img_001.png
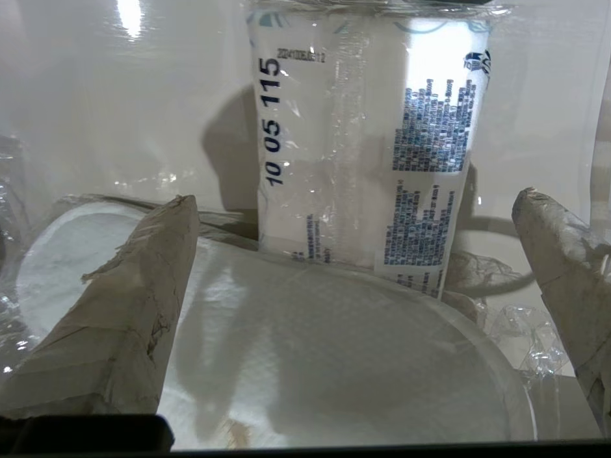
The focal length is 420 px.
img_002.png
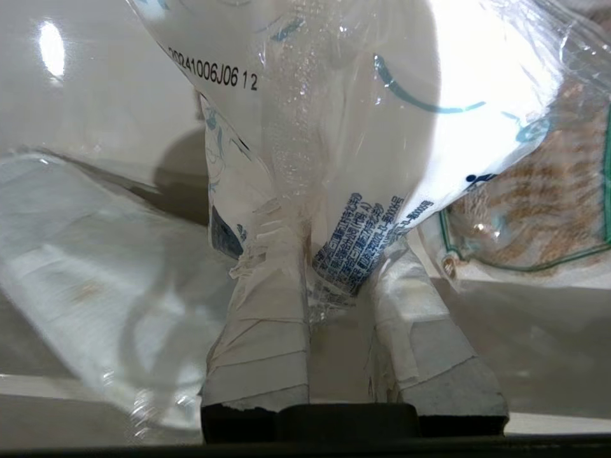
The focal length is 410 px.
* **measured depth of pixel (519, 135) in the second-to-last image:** 19.6 cm.
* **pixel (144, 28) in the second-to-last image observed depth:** 20.3 cm.
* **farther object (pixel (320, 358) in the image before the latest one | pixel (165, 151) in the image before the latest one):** Pixel (165, 151) in the image before the latest one.
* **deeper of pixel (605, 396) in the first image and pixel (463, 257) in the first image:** Pixel (463, 257) in the first image.
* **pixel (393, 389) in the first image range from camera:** 15.9 cm.
